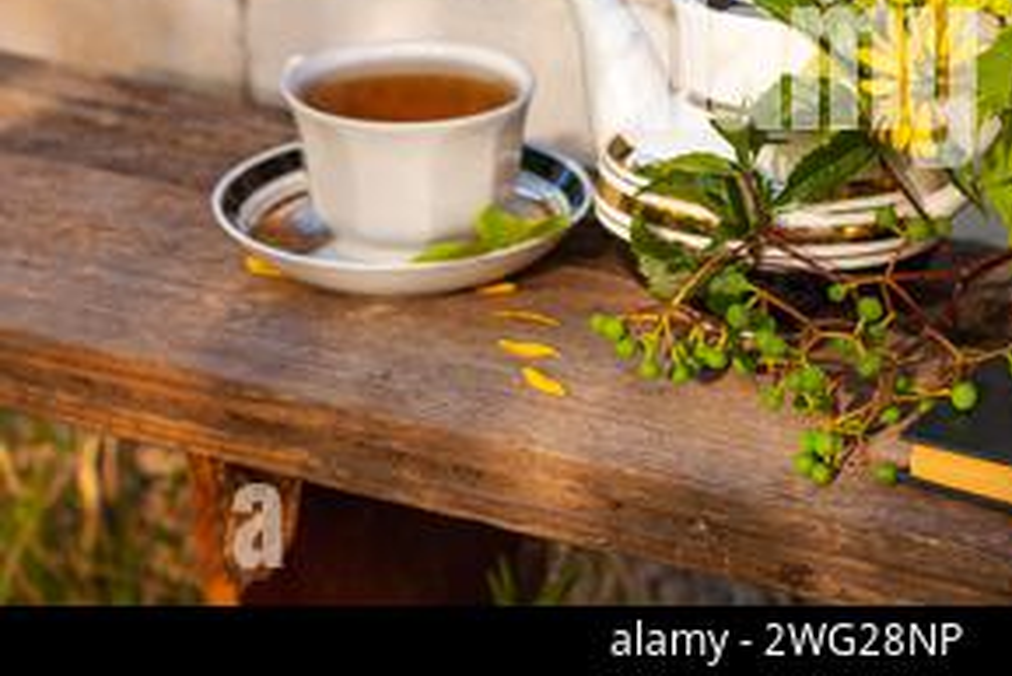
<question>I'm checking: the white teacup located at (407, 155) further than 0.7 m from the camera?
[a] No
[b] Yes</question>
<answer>b</answer>
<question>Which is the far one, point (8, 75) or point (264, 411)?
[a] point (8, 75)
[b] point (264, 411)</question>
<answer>a</answer>
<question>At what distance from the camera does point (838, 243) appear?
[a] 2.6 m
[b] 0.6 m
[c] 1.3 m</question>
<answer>c</answer>
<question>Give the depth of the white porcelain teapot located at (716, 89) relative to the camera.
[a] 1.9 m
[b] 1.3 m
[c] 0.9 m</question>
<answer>b</answer>
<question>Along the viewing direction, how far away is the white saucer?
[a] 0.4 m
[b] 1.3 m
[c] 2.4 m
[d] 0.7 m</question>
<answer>b</answer>
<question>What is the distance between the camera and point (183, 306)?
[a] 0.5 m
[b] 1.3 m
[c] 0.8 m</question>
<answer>b</answer>
